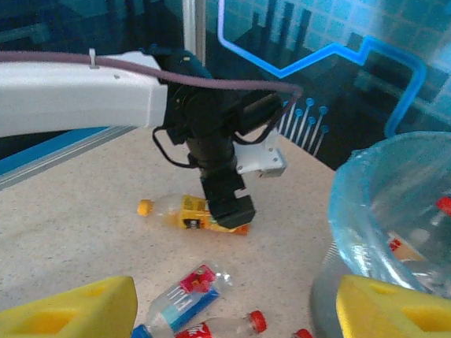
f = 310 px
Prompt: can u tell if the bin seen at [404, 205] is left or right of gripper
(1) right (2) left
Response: 1

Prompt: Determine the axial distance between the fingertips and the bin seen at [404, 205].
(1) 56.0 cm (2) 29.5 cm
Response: 2

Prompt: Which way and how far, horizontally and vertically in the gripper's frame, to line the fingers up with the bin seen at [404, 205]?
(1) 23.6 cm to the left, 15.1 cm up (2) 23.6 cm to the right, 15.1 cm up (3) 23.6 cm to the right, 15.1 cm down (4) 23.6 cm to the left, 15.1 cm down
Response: 3

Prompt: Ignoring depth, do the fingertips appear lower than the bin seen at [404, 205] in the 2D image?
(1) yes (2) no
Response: 1

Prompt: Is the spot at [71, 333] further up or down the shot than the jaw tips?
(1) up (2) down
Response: 2

